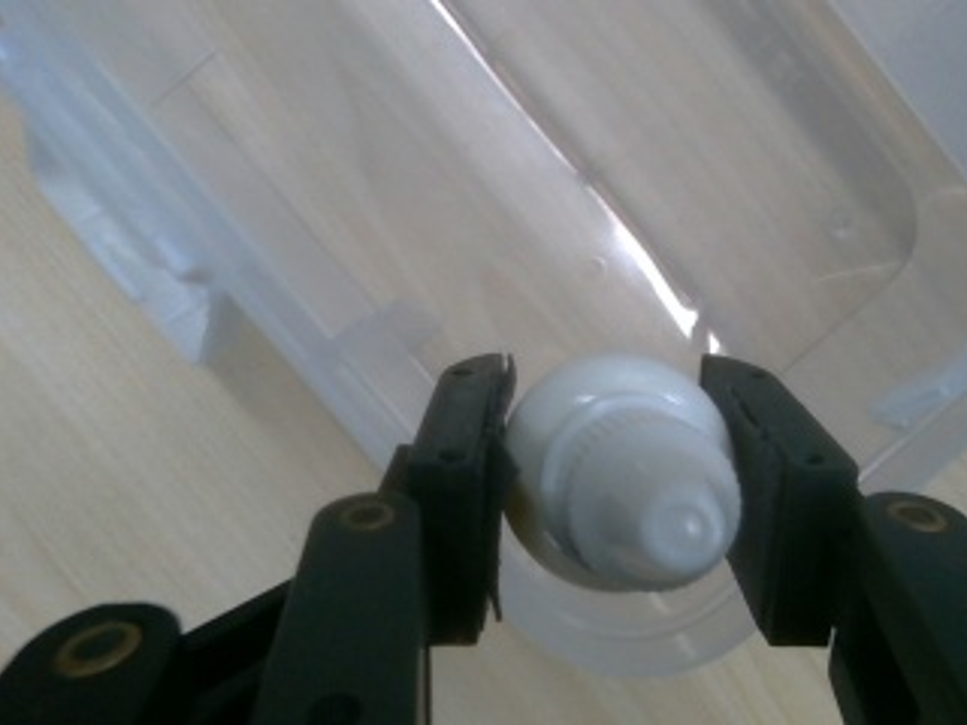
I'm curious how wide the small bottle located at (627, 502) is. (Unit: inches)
Approx. 1.0 inches.

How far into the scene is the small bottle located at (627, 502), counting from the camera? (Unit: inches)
Approx. 2.8 inches.

